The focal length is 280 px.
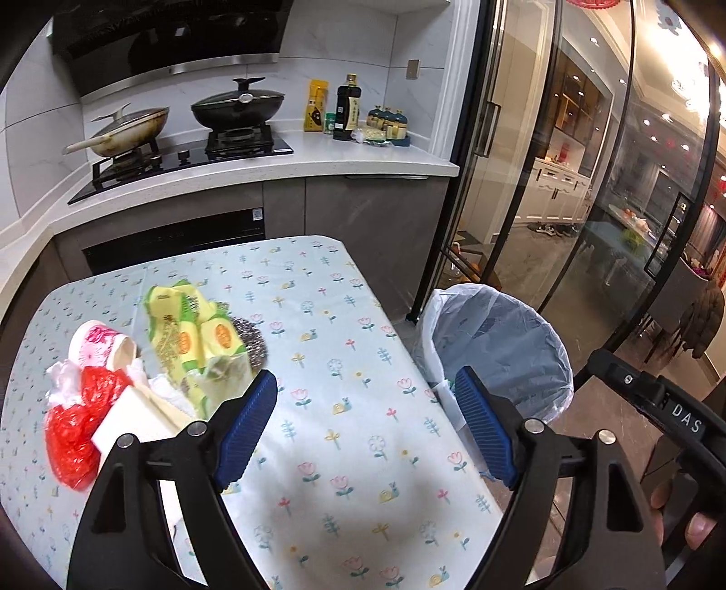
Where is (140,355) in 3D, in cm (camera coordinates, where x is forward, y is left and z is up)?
(25.6, 27.4, -7.5)

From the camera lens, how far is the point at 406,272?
1115 millimetres

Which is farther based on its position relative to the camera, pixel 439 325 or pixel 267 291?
pixel 439 325

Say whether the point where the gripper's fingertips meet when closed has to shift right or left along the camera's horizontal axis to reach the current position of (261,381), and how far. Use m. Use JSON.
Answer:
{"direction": "left", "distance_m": 0.040}

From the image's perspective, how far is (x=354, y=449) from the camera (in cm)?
22.4

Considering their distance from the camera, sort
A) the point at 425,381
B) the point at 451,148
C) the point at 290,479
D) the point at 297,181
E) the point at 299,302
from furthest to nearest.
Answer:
1. the point at 451,148
2. the point at 297,181
3. the point at 299,302
4. the point at 425,381
5. the point at 290,479

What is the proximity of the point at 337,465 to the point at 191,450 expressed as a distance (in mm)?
187

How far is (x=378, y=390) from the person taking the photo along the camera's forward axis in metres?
0.274

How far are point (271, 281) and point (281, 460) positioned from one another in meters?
0.249

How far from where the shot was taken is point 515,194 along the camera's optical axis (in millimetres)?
709

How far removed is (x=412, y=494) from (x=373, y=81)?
1433mm

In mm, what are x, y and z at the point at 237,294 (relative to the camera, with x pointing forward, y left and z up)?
(357, 174, 0)

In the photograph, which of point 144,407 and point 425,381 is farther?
point 425,381

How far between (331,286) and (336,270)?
0.125 feet

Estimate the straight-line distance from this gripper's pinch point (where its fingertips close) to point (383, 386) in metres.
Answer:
0.162

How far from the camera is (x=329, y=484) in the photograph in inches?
7.71

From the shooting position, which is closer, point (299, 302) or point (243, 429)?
point (243, 429)

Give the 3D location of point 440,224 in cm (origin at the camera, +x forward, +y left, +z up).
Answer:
(103.0, -29.8, 27.1)

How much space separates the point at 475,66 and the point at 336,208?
2.261ft

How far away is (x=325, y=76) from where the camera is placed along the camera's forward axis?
0.930 m

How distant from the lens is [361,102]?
1.078m

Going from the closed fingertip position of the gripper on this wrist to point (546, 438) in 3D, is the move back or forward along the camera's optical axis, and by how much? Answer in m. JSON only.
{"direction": "back", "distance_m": 0.069}

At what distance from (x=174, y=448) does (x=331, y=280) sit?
35.1 cm

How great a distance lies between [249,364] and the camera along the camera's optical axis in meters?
0.222

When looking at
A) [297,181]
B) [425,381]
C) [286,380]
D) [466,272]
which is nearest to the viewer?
[286,380]

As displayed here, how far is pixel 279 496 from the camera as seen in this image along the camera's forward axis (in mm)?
181

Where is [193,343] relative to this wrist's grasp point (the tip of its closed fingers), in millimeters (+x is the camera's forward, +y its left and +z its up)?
(59, 135, -4)
